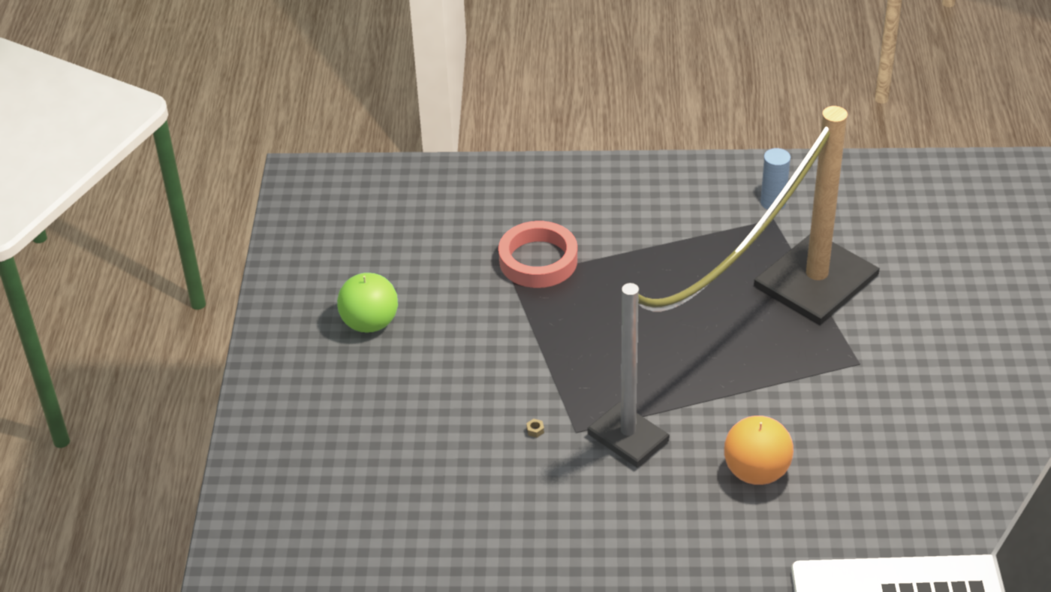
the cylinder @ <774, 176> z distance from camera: 2.4 m
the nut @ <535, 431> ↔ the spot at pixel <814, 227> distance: 0.4 m
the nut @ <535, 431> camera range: 2.2 m
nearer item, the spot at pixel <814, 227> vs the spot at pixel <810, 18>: the spot at pixel <814, 227>
